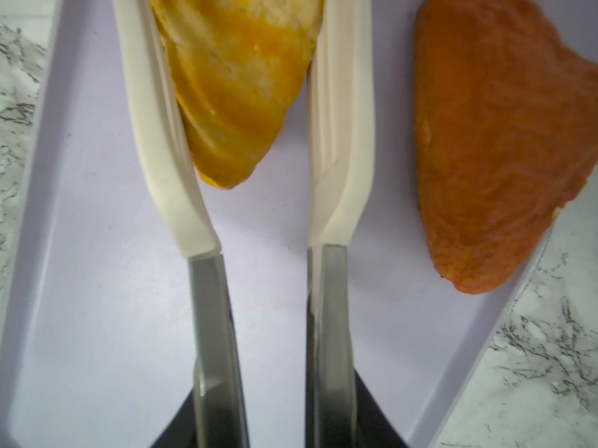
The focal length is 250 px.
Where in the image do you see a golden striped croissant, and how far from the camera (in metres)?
(240, 89), 0.083 metres

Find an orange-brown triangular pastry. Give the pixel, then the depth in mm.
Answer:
(509, 148), 107 mm

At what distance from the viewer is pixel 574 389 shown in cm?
20.3

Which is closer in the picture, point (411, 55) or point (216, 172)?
point (216, 172)

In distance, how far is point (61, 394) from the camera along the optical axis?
0.495 feet

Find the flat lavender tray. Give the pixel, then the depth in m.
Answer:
(108, 310), 0.143 m

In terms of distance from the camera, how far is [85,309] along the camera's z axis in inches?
5.56

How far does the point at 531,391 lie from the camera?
198mm

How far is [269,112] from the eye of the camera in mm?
90

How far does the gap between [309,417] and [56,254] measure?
15.6cm

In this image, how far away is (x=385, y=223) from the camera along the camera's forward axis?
0.496 ft

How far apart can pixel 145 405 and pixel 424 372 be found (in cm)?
18.5

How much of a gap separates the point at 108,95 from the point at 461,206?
0.585ft

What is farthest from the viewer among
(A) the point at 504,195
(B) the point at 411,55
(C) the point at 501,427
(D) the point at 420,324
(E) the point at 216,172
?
(C) the point at 501,427

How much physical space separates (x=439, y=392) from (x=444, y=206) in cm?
13.0

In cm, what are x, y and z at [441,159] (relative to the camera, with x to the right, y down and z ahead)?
(6.4, -2.7, 11.8)

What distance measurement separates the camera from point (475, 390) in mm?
192

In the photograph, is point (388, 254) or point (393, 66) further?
point (388, 254)

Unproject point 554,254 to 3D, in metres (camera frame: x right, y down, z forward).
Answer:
(0.164, 0.018, 0.175)

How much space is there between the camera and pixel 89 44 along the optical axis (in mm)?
112
